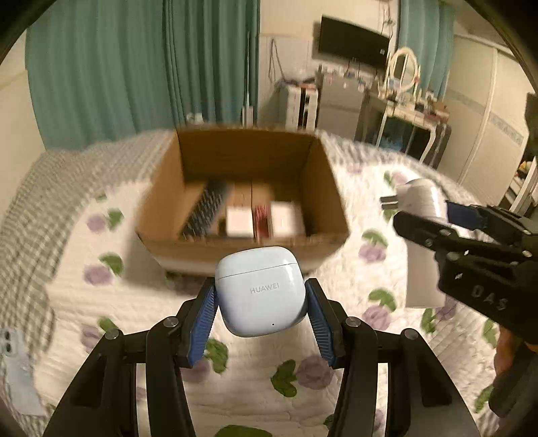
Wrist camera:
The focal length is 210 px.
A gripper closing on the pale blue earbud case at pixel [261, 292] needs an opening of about 0.045 m.
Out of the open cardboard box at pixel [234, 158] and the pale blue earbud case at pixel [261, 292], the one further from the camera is the open cardboard box.
